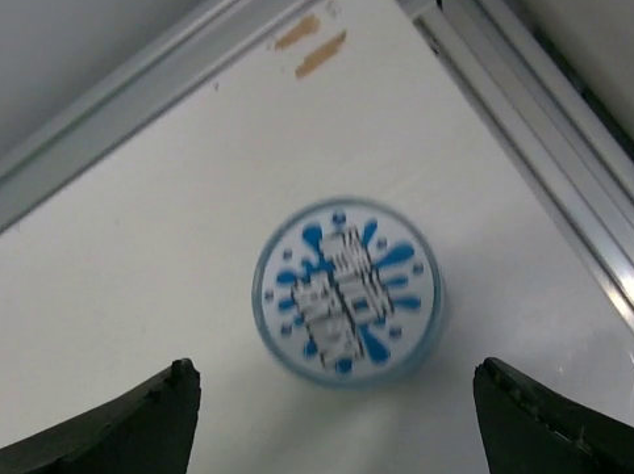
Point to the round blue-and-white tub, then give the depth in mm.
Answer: (347, 293), 168 mm
